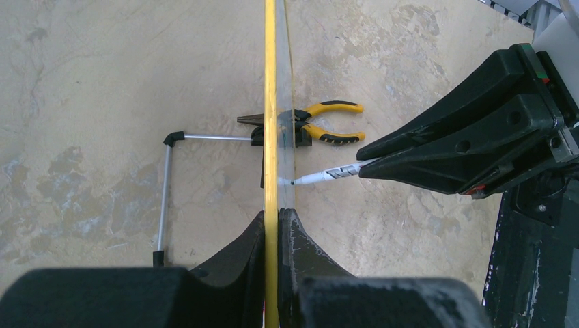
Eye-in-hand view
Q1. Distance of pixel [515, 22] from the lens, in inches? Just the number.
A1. 19.8

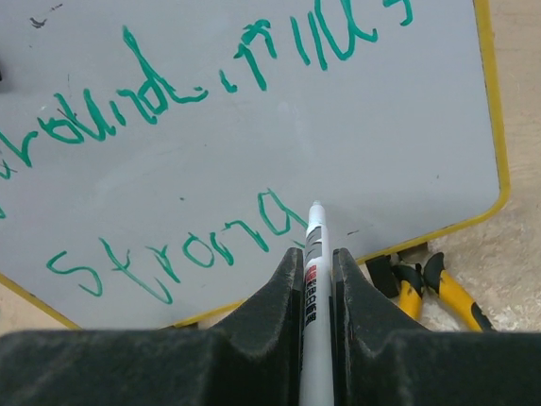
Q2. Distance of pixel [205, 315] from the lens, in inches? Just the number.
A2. 11.4

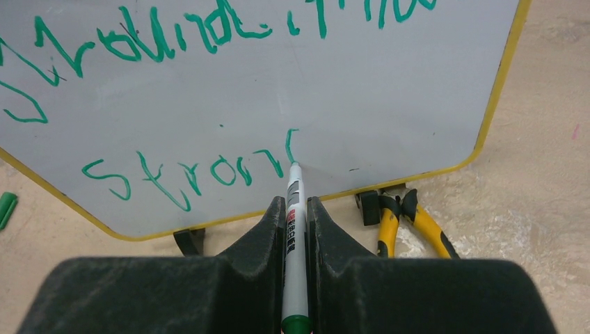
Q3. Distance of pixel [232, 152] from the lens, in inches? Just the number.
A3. 7.8

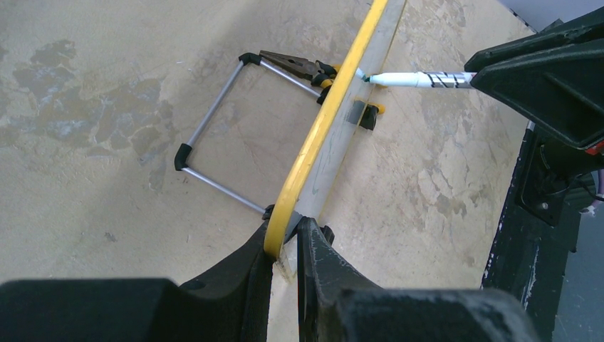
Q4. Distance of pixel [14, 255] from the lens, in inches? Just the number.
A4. 9.4

